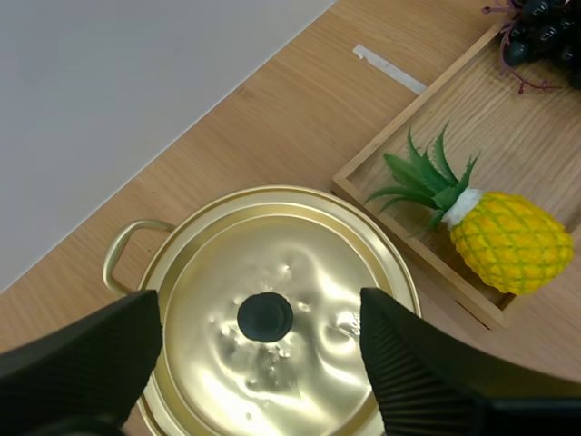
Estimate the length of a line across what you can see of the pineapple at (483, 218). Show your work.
Physical span ≈ 12.4 cm
Edges: (392, 154), (560, 271)
Span in the image = sqrt((560 - 392)^2 + (271 - 154)^2) = 205 px
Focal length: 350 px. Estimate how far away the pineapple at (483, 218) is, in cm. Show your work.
Distance = focal length * physical span / span in the image = 350 * 12.4 / 205 = 21.2 cm
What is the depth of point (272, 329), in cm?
17.8
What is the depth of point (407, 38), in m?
0.348
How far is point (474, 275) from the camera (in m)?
0.260
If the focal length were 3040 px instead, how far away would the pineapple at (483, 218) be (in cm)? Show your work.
Distance = focal length * physical span / span in the image = 3040 * 12.4 / 205 = 183.9 cm
